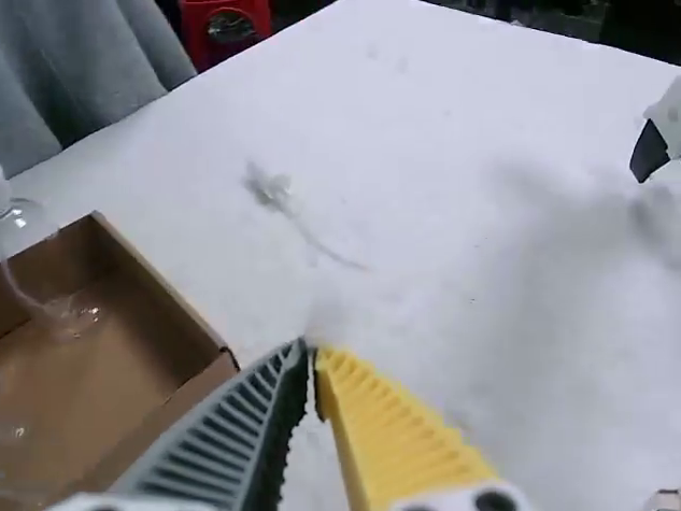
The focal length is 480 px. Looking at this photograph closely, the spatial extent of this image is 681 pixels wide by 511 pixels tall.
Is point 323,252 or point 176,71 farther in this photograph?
point 176,71

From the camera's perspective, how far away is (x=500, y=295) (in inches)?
12.49

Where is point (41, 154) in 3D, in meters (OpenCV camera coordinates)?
(-0.280, -0.094, 0.457)

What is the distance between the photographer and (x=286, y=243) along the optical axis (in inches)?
14.45

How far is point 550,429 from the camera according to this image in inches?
10.27

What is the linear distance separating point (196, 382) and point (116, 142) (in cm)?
31.7

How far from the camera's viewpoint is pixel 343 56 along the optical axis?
0.542 metres

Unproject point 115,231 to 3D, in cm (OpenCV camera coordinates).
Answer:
(-14.6, -1.5, 31.6)

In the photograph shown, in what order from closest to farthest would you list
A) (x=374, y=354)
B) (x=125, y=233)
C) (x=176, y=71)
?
(x=374, y=354) < (x=125, y=233) < (x=176, y=71)

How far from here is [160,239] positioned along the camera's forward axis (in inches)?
15.15

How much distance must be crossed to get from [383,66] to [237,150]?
18.9cm

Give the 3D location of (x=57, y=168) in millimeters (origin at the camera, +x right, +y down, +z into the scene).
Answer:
(-264, -81, 456)

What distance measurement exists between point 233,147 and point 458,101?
0.217m

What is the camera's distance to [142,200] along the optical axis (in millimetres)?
417

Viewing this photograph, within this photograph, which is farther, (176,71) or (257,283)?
(176,71)

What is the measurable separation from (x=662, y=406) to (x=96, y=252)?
1.207 feet

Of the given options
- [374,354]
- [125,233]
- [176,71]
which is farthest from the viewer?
[176,71]

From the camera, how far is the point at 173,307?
0.294m

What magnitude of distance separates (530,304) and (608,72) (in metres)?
0.294

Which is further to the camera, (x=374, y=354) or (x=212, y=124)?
(x=212, y=124)

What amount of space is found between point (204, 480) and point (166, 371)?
9.68 inches

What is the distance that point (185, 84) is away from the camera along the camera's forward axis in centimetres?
53.1

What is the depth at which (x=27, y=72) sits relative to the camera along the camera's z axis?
41.8 centimetres
